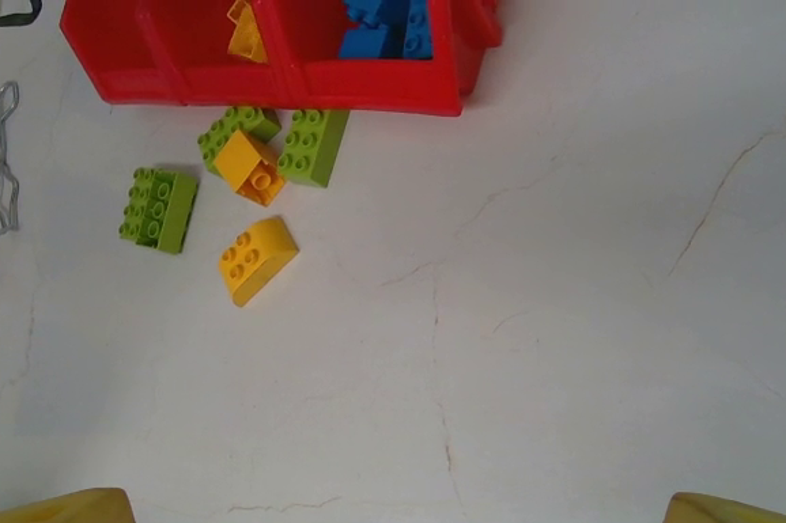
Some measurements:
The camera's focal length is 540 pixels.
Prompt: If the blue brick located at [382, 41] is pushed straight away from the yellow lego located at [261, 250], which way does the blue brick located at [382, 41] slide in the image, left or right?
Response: right

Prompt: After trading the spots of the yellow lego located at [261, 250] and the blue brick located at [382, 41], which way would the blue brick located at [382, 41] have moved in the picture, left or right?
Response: left

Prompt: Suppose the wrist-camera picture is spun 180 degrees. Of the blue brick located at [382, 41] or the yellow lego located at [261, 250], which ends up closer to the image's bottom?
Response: the blue brick

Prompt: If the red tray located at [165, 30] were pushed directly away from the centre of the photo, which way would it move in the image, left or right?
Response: left

